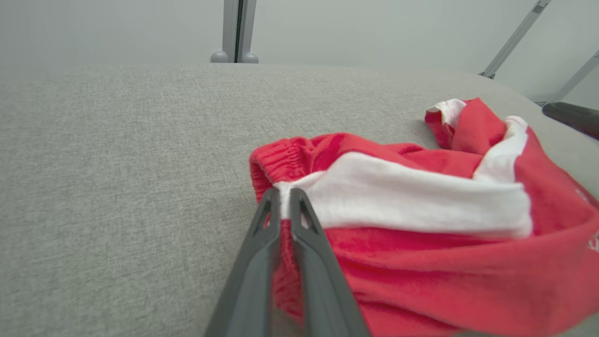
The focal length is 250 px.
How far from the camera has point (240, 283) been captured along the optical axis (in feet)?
0.203

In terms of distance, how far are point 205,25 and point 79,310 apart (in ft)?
1.849

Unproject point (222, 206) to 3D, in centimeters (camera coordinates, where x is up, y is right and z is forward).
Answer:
(-2.1, -4.2, 13.6)

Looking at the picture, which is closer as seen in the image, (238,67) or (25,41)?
(238,67)

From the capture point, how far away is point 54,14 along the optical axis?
1.298 feet

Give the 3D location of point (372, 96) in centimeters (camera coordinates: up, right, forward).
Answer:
(8.2, 8.4, 29.2)

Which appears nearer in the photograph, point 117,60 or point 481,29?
point 117,60

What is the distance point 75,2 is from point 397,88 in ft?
1.763

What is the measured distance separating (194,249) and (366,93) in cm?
25.3

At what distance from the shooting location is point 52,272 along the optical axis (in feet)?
0.310

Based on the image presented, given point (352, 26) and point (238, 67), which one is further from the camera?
point (352, 26)

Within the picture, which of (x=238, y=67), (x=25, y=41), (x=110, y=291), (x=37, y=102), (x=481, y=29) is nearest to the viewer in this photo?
(x=110, y=291)

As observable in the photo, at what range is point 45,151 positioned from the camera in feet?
0.441

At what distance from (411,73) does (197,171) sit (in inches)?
14.87

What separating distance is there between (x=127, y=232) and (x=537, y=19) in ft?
4.310

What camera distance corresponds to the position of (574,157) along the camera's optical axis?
33.5 cm

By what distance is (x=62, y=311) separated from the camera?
0.087 meters

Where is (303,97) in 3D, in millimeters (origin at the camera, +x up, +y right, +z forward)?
(70, 5, 250)

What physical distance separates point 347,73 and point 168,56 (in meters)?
0.403

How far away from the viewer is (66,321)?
0.279 feet

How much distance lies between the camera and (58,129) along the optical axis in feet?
0.489

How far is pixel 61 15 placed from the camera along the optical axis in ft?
1.316

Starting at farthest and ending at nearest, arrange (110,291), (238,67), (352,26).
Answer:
(352,26) → (238,67) → (110,291)
